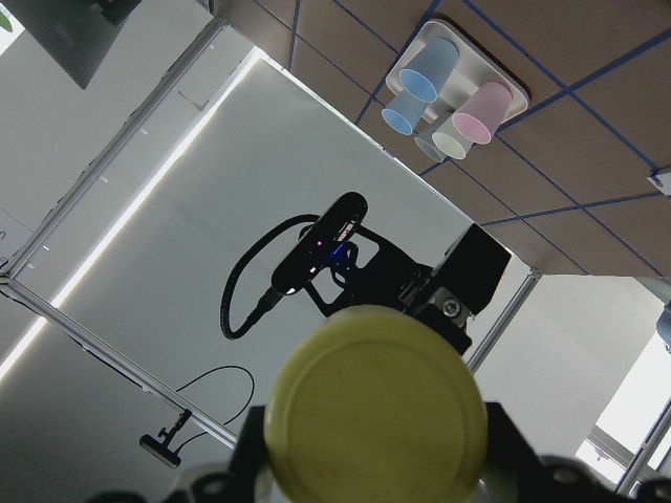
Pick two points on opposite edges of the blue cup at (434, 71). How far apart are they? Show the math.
Actual span ≈ 6.6 cm
Edge pixels: (417, 53), (445, 82)
Apparent span = sqrt((445 - 417)^2 + (82 - 53)^2) = 40 px
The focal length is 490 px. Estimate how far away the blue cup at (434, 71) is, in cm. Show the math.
Depth = focal length * actual span / apparent span = 490 * 6.6 / 40 = 80.8 cm
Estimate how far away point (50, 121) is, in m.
2.396
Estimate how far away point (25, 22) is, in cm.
94.3
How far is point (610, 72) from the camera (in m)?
0.651
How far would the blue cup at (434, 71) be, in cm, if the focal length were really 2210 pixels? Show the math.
Depth = focal length * actual span / apparent span = 2210 * 6.6 / 40 = 364.6 cm
